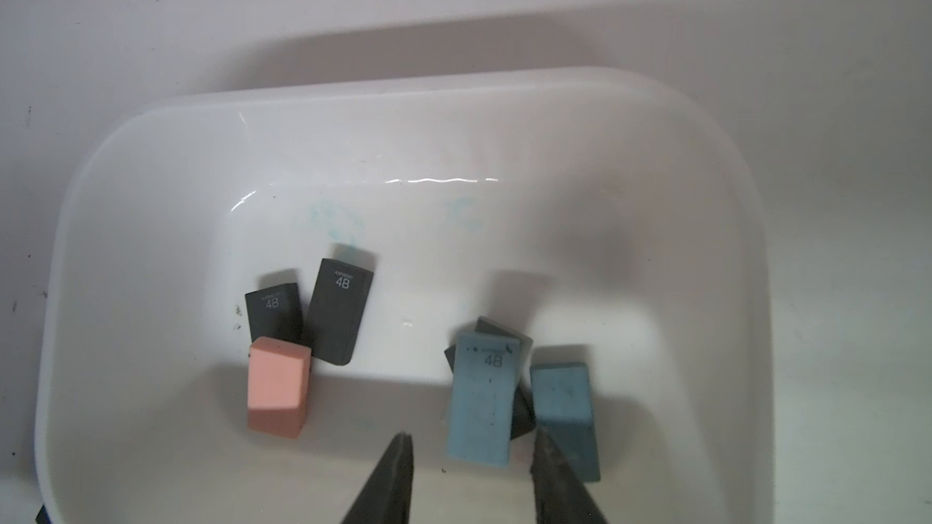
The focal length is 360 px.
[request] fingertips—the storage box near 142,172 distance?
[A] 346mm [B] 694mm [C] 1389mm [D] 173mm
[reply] [D] 173mm
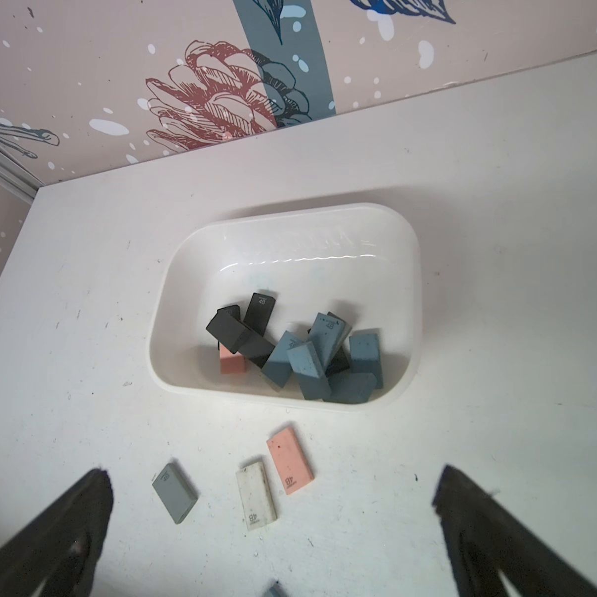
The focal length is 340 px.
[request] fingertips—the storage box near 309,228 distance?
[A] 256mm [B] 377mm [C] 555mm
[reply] [A] 256mm
